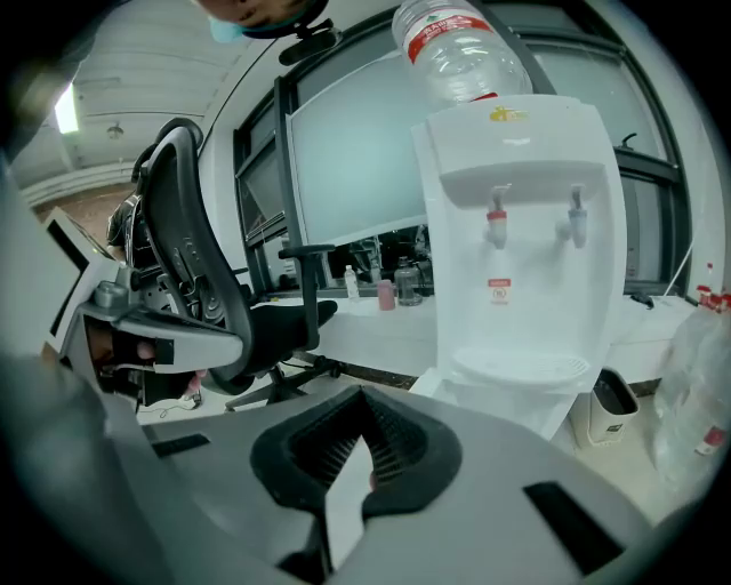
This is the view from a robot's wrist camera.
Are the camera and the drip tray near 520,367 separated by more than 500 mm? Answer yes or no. no
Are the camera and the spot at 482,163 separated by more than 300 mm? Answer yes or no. no
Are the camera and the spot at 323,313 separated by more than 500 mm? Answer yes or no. yes
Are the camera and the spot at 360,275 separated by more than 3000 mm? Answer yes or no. no
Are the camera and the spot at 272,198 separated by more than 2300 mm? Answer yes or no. no
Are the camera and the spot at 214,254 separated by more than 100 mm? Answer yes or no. yes
